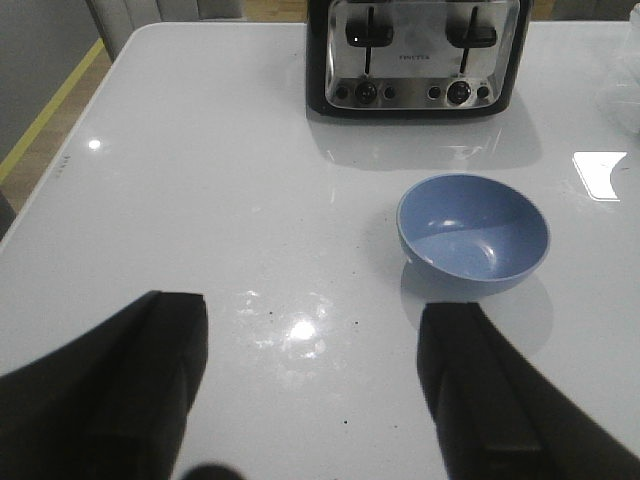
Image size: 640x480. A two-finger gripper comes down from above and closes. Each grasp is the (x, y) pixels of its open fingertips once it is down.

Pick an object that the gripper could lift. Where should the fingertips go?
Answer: [[481, 244], [565, 270]]

